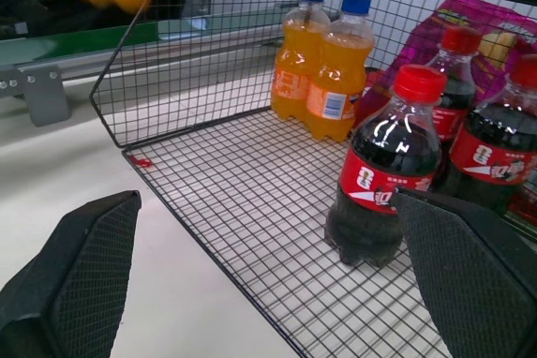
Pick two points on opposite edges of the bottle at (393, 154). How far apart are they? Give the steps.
True size ≈ 14.7 cm
Opposite edges: (361, 259), (421, 66)
Apparent size = sqrt((421 - 361)^2 + (259 - 66)^2) = 202 px
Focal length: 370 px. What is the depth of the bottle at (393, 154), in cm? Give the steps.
Distance = focal length * true size / apparent size = 370 * 14.7 / 202 = 26.9 cm
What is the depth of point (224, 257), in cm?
29.8
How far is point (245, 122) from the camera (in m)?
0.48
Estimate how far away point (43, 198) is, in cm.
33.9
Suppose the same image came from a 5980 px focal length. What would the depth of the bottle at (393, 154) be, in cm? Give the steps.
Distance = focal length * true size / apparent size = 5980 * 14.7 / 202 = 435.2 cm
